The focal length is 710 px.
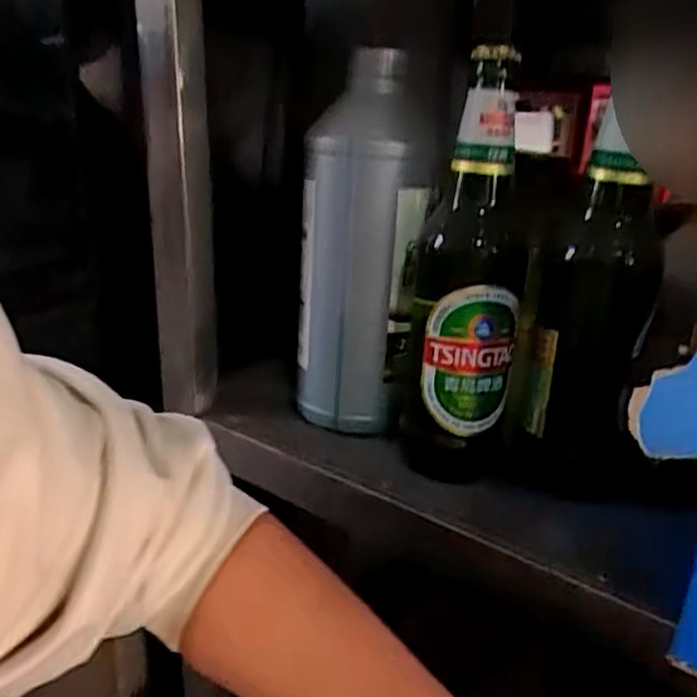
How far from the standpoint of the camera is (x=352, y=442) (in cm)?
51.8

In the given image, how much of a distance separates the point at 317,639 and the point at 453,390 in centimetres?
17.9

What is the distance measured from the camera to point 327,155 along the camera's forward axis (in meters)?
0.461

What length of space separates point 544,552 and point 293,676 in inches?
6.21

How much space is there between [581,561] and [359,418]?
0.188 m

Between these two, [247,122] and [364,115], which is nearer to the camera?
[364,115]

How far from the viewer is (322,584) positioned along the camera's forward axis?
0.344m

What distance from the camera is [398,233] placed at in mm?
489

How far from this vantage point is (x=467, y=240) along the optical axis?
16.68 inches

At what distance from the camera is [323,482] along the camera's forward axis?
47.5cm

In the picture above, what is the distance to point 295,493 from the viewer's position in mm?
493

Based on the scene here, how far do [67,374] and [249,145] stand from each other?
1.618ft

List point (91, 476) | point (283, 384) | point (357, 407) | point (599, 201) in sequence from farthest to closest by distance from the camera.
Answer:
point (283, 384) → point (357, 407) → point (599, 201) → point (91, 476)

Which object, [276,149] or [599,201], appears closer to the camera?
[599,201]

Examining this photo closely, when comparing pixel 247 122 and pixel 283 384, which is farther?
pixel 247 122

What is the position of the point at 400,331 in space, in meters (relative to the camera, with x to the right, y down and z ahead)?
(0.036, -0.012, 0.494)

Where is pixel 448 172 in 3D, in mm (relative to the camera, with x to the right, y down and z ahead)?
(61, -107, 434)

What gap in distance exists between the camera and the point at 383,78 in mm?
456

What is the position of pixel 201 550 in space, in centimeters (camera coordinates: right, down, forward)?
(-7.4, 10.2, 36.1)

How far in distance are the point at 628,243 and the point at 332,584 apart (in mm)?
248

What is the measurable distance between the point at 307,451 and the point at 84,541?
0.216 meters

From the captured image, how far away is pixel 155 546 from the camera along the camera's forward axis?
0.337m

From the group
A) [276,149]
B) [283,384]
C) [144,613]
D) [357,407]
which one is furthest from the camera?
[276,149]
